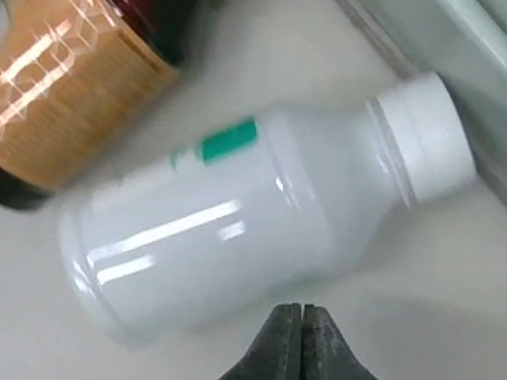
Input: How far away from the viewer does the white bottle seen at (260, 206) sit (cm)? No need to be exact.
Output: 15 cm.
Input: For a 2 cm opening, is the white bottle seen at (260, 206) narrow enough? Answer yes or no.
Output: No.
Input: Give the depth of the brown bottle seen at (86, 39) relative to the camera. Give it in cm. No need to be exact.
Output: About 15 cm.
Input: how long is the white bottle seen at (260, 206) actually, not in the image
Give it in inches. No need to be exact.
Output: close to 4 in
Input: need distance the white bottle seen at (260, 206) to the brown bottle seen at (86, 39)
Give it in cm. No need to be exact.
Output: Estimated: 6 cm.
